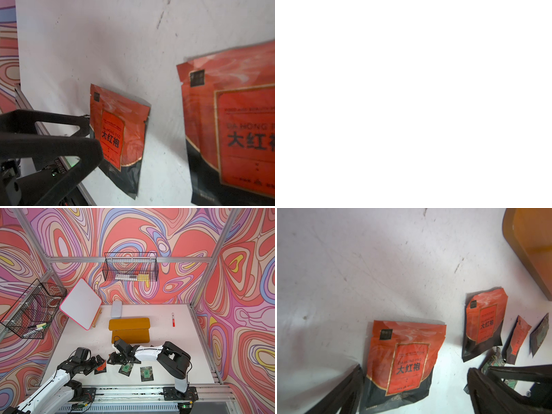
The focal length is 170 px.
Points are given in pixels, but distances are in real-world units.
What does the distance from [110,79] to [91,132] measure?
65 millimetres

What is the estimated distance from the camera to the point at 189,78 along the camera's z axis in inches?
4.28

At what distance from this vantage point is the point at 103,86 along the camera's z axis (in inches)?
6.97

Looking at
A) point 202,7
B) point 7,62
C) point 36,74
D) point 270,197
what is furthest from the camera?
point 7,62

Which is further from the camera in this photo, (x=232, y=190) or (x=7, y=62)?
(x=7, y=62)

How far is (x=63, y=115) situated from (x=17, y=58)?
1.142ft

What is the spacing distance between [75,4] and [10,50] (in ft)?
1.06

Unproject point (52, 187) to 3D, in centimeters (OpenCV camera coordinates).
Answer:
(-5.2, 4.8, 10.0)

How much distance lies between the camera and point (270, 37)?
0.271ft

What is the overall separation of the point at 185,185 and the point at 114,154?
7.6 centimetres

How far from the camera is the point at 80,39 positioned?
19.8 cm

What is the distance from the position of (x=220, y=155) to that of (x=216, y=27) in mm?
66

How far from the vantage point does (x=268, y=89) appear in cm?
7.9

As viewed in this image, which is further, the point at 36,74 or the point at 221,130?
the point at 36,74

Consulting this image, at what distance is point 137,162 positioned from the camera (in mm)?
152

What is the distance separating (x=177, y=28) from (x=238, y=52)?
4.1 centimetres

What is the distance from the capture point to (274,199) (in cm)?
8.1

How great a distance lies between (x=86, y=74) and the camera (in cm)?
19.7

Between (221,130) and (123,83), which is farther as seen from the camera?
(123,83)

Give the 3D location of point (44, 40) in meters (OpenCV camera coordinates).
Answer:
(-0.143, -0.089, 0.272)

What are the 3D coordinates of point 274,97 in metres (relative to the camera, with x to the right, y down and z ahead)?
(0.060, -0.002, 0.078)

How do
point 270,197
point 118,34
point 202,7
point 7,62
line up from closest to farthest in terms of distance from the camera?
point 270,197, point 202,7, point 118,34, point 7,62

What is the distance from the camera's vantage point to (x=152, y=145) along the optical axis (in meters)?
0.14
